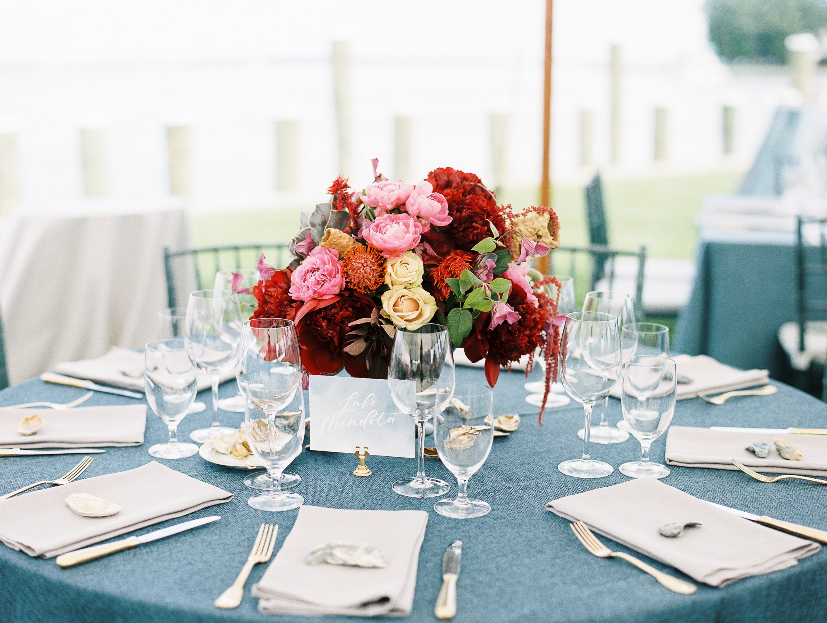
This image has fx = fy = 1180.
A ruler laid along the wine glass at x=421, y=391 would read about 0.2 m.
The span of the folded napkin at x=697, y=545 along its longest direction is 0.3 m.
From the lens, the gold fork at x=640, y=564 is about 1.2 m away.
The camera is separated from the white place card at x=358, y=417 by 1.5 m.
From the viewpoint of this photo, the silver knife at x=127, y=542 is 1.2 m away.
